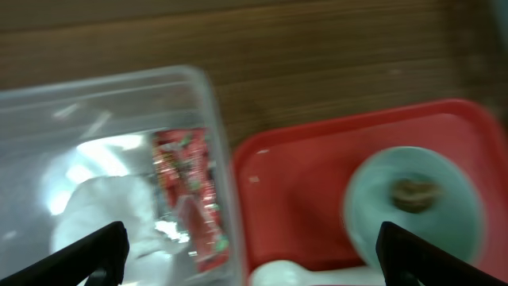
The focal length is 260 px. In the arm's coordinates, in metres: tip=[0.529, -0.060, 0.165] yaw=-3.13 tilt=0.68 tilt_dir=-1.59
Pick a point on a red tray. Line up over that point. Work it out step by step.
Red tray: at (297, 162)
Spot straight below the gripper: (248, 215)
Error right in the image ≈ 0.050 m
Error up in the image ≈ 0.053 m
Image right, in the arm's axes = (cos(yaw), sin(yaw)) = (cos(-3.13), sin(-3.13)) = (-1.000, -0.012)
Image up, in the arm's axes = (-sin(yaw), cos(yaw)) = (0.012, -1.000)
Move = error right · image right + error up · image up = 0.050 · (-1.000, -0.012) + 0.053 · (0.012, -1.000) = (-0.049, -0.054) m
New position = tip + move = (0.529, -0.060) + (-0.049, -0.054) = (0.480, -0.114) m
Length of the move = √((-0.049)² + (-0.054)²) = 0.073 m
Lined up before moving (within 0.02 m)? 0.073 ≥ 0.02, so no
